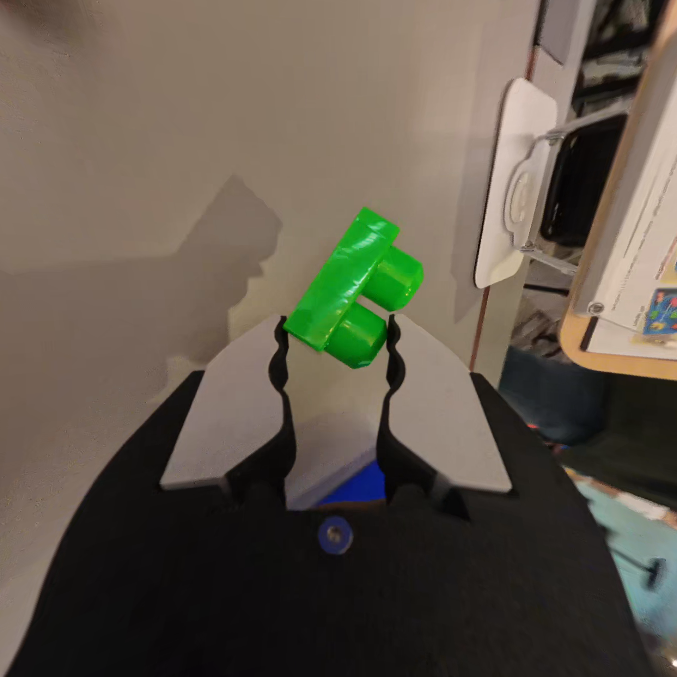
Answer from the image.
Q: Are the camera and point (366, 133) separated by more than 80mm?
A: yes
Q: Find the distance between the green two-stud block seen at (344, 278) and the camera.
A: 116mm
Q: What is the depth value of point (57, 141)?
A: 106mm
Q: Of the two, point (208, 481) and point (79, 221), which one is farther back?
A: point (79, 221)
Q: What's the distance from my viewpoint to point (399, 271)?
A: 122mm
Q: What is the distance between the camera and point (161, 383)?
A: 156mm
